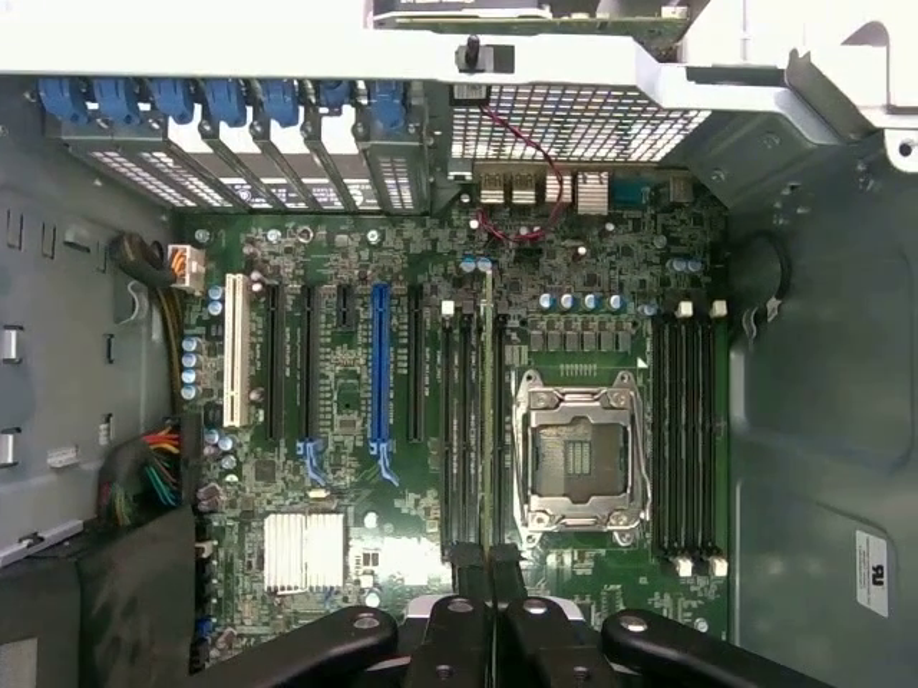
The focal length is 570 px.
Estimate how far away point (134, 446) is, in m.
0.27
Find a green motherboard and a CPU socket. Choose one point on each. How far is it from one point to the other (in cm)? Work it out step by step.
Green motherboard: pixel (307, 488), depth ≈ 32.8 cm
CPU socket: pixel (578, 436), depth ≈ 33.1 cm
Gap in the image plane ≈ 16.1 cm
Depth gap = 33.1 - 32.8 = 0.3 cm
Total distance = √(gap in the image plane² + depth gap²) = √(16.1² + 0.3²) = 16.1 cm
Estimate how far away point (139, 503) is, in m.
0.29
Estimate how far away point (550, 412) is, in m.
0.33
